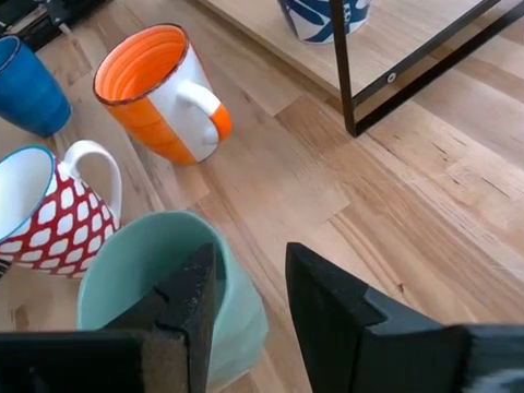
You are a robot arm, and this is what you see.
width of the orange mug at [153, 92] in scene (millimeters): 74
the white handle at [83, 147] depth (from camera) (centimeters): 26
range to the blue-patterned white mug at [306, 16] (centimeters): 27
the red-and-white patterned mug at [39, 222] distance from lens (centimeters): 23
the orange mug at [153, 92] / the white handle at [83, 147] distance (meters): 0.07
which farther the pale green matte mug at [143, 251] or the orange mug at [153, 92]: orange mug
